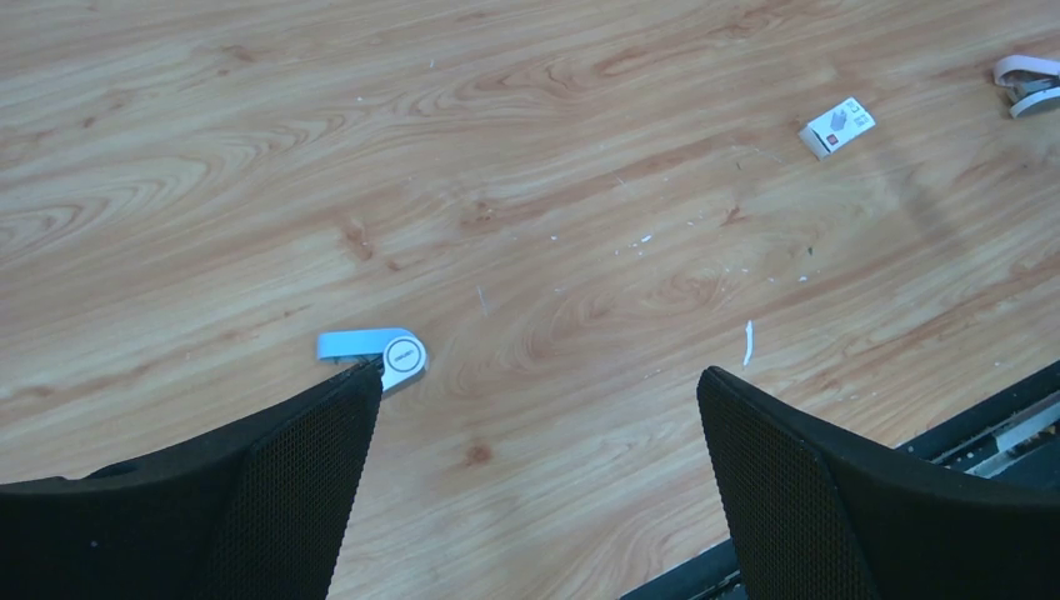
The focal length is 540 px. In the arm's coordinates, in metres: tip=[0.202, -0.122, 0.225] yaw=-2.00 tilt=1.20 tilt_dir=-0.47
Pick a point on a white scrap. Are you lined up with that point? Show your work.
White scrap: at (749, 353)
Spot straight below the gripper: (504, 438)
Error right in the picture ≈ 0.175 m
Error up in the picture ≈ 0.065 m
Picture right, in the arm's axes = (cos(yaw), sin(yaw)) = (cos(-2.00), sin(-2.00)) = (-0.416, -0.909)
Picture up, in the arm's axes = (-sin(yaw), cos(yaw)) = (0.909, -0.416)
Move = error right × picture right + error up × picture up = 0.175 × (-0.416, -0.909) + 0.065 × (0.909, -0.416) = (-0.014, -0.186) m
Target = tip + move = (0.202, -0.122) + (-0.014, -0.186) = (0.188, -0.308) m
Length of the move = √((-0.014)² + (-0.186)²) = 0.187 m
Lined up (within 0.02 m)? 0.187 ≥ 0.02, so no
